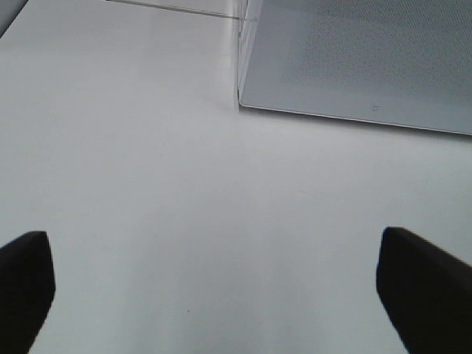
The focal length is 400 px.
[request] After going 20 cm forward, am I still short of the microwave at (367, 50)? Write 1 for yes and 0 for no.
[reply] 1
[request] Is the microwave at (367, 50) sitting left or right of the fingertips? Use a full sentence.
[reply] Relative to the gripper, the microwave at (367, 50) is on the right.
